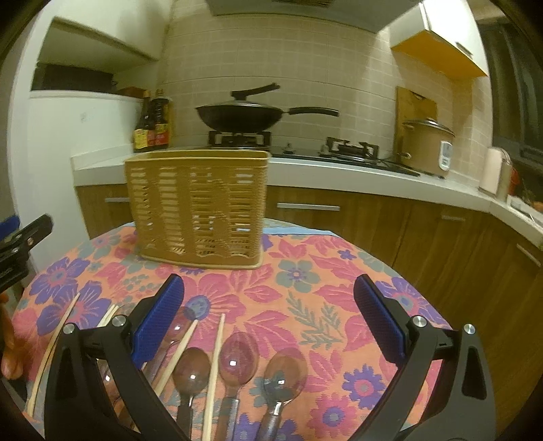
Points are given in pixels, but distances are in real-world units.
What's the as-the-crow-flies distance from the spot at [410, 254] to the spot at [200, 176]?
631 mm.
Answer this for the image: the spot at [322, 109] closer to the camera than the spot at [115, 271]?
No.
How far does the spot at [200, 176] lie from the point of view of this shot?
216 mm.
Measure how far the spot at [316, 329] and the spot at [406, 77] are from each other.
1313 mm.
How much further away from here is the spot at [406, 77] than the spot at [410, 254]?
234 mm.
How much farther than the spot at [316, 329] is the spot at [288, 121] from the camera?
732 mm.
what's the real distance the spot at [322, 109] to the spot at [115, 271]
714 mm.
